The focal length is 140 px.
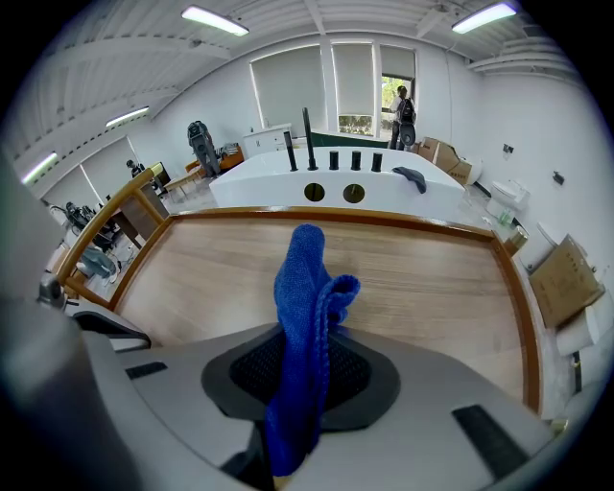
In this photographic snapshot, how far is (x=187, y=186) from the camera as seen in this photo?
9.854 feet

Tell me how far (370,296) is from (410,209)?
0.769 m

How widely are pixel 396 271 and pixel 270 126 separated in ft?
13.366

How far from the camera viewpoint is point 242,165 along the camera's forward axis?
39.08 inches

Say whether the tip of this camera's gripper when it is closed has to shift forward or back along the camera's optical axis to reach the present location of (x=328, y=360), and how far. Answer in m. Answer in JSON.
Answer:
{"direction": "back", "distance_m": 0.028}

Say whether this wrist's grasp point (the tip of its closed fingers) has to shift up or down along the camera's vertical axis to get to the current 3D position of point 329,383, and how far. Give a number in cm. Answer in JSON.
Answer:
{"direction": "down", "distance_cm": 3.1}

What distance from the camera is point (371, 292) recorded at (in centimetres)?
12.3

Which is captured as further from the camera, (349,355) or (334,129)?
(334,129)

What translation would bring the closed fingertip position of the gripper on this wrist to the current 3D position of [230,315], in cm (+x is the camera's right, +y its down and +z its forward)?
(-6.5, 0.9, 2.2)

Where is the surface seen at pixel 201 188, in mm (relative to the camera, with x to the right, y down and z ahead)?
(-2253, -1449, 2682)

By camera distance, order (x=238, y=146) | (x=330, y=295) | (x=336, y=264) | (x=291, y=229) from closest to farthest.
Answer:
1. (x=330, y=295)
2. (x=336, y=264)
3. (x=291, y=229)
4. (x=238, y=146)

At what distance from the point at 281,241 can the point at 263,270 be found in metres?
0.045

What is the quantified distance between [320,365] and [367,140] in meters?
2.395

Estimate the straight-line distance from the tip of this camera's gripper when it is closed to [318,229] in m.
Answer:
0.076

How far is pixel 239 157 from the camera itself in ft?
10.216

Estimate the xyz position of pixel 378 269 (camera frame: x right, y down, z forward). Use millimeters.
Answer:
(75, 16, 136)

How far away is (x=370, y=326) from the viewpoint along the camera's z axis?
0.347 feet

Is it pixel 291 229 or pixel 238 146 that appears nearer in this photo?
pixel 291 229

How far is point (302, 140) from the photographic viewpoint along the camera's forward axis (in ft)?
9.438

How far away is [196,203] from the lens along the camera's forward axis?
7.092 feet

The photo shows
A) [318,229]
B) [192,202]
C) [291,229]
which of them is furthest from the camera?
[192,202]

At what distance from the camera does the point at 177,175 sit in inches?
141.70

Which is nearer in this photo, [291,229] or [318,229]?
[318,229]

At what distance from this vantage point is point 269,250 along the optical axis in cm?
17.3

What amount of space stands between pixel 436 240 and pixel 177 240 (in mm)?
413

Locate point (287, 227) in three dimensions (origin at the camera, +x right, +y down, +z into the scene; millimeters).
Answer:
(-22, -35, 193)

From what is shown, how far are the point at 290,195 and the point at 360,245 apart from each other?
694mm
